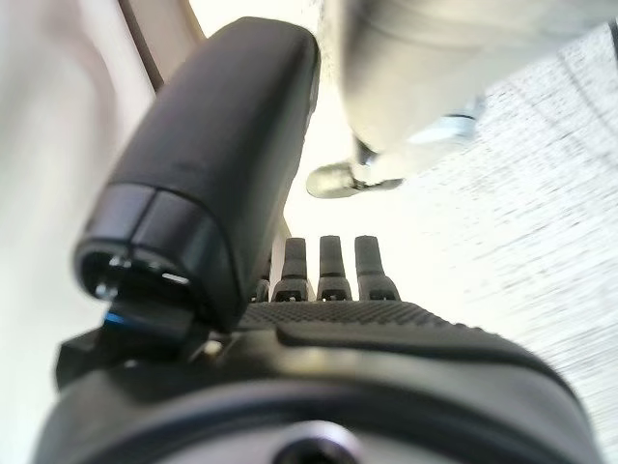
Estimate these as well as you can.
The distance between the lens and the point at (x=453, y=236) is 0.554 meters.
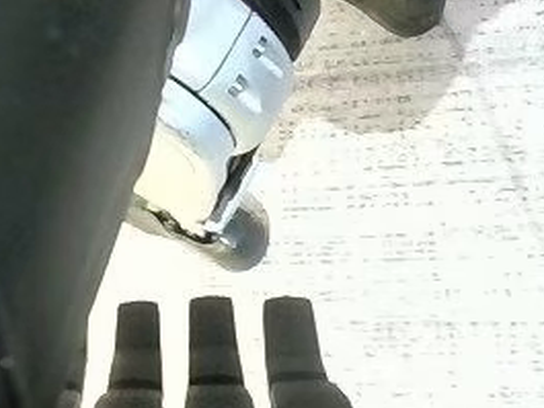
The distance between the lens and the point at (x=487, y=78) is 0.636 meters.
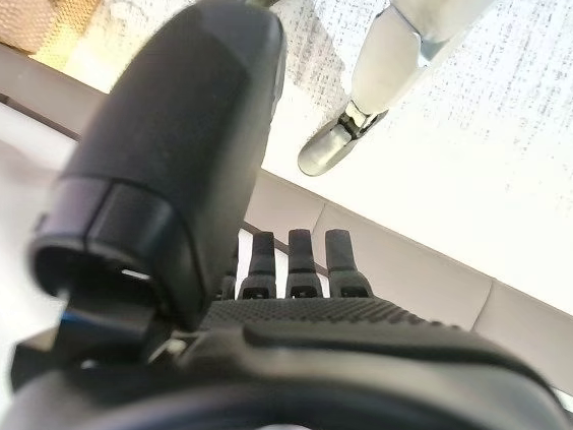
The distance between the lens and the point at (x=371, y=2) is 0.581 meters.
